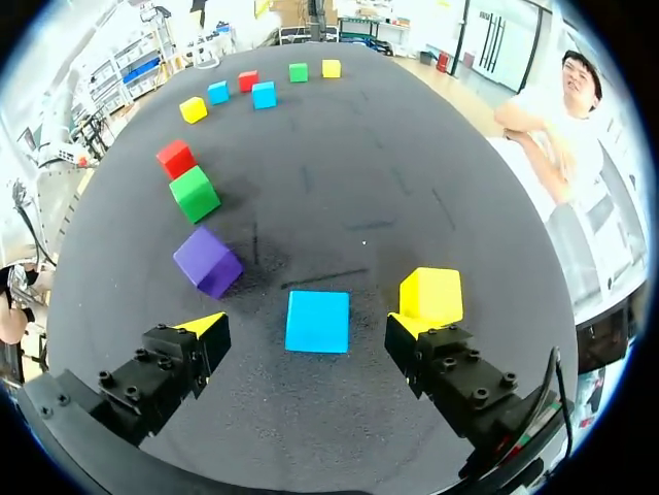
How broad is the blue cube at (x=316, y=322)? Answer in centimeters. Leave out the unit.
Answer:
3.1
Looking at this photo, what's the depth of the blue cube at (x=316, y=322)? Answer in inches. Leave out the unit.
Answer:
4.0
